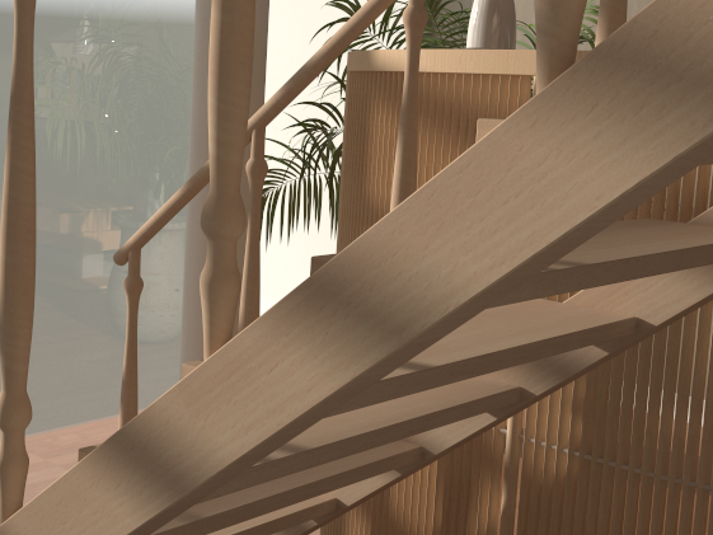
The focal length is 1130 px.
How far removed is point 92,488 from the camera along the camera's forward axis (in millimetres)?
1477

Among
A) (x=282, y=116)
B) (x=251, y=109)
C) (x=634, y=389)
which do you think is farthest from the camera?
(x=282, y=116)

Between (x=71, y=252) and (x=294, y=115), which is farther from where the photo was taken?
(x=294, y=115)

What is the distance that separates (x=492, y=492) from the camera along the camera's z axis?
241 cm

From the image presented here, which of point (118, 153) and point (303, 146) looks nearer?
point (303, 146)

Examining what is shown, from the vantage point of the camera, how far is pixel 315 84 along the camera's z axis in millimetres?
5867

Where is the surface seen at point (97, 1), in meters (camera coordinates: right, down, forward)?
(-1.11, -1.14, 4.70)

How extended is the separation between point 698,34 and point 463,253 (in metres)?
0.29

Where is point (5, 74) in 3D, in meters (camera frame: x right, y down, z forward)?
(-1.41, -0.78, 4.40)

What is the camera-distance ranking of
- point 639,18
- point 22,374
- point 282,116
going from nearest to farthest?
point 639,18, point 22,374, point 282,116

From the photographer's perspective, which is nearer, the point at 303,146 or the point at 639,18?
the point at 639,18

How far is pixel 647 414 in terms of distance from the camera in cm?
217

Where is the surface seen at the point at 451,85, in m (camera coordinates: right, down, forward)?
(0.20, -0.39, 2.43)

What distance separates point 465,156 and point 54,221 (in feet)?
12.8

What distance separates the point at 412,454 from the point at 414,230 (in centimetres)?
123

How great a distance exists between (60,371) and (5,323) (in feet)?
11.0

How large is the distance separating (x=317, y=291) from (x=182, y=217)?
13.6 ft

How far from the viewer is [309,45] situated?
19.0 ft

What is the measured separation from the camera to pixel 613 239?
1630mm

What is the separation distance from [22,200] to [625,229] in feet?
2.98

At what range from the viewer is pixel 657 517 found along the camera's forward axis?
86.2 inches

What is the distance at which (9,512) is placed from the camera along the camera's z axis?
64.8 inches

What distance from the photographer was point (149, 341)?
523cm
